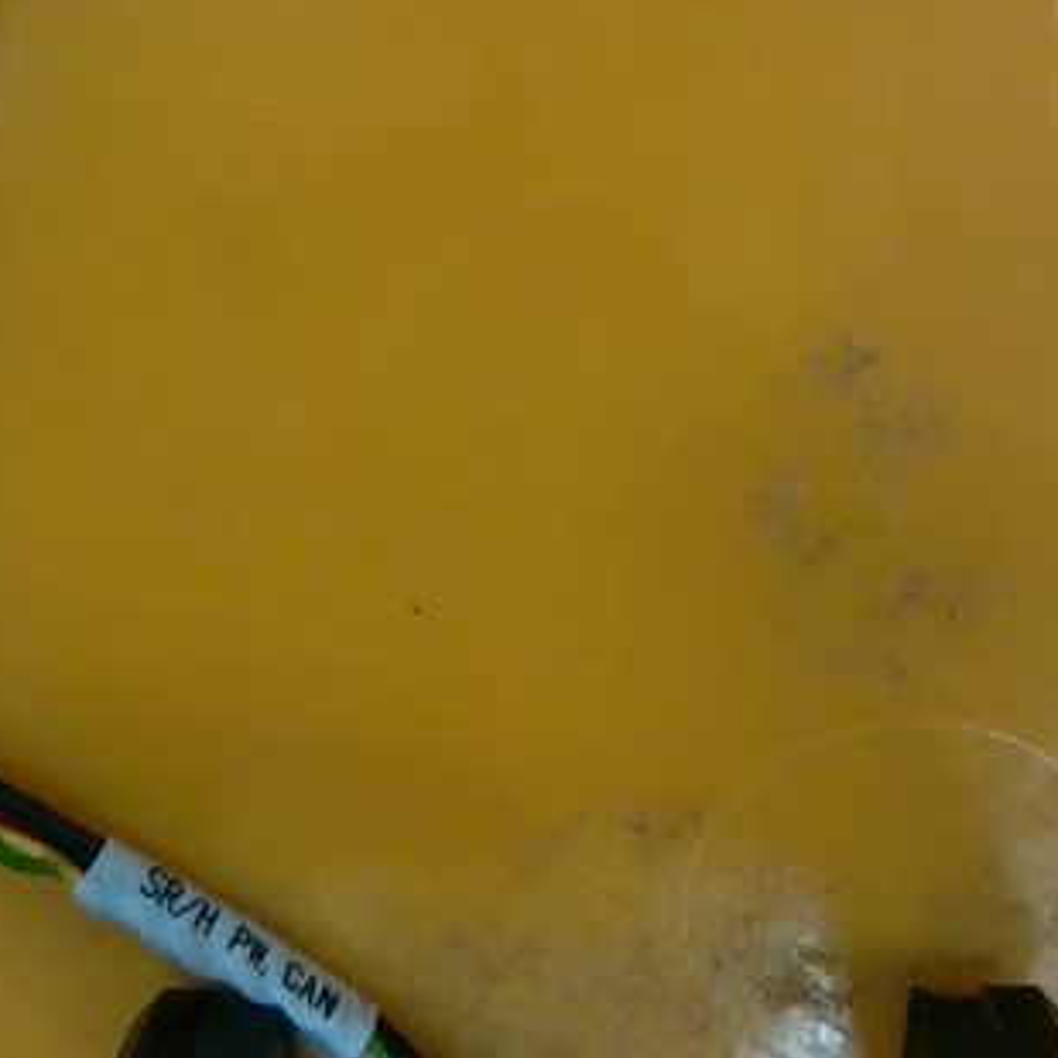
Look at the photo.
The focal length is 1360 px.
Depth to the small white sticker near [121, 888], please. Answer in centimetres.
9.1 centimetres

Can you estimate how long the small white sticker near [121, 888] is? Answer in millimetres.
23 millimetres

